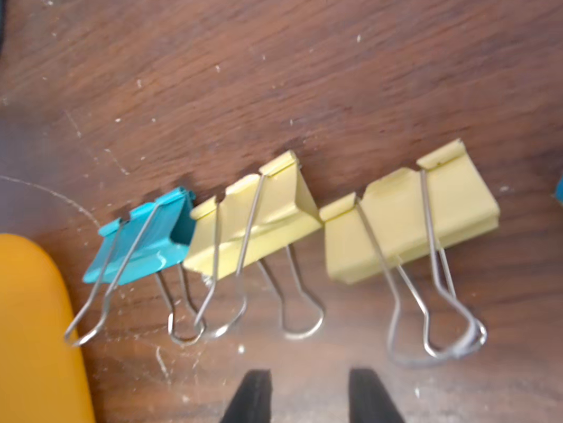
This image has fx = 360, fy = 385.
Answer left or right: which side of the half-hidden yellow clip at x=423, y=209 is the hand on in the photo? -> Left.
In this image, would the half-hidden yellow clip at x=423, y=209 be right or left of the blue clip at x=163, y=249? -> Right.
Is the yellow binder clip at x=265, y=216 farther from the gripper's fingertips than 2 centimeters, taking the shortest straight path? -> Yes.
